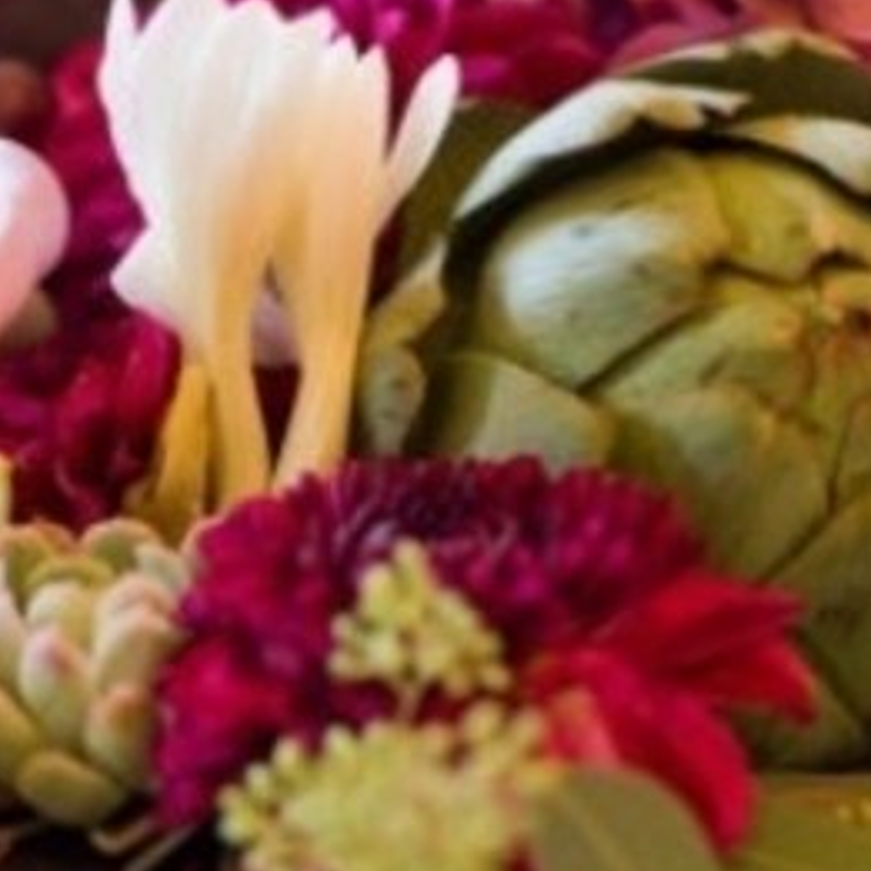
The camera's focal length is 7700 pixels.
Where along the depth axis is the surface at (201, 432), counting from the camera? 1.27 m.
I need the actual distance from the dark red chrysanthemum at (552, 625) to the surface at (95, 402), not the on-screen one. 0.12 m.
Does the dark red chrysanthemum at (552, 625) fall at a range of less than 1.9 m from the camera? Yep.
